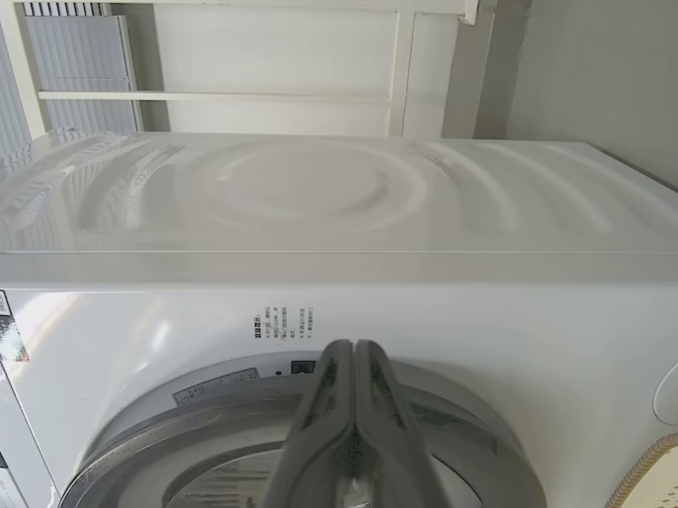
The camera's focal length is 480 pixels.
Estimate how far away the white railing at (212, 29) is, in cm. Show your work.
True span ≈ 77.4 cm
Endpoints: (2, 29), (413, 29)
Apparent span = 413 − 2 = 411 px
Depth = focal length × true span / apparent span = 480 × 77.4 / 411 = 90.4 cm
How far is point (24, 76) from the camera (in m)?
0.872
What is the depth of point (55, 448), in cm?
40.5
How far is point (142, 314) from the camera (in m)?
0.354
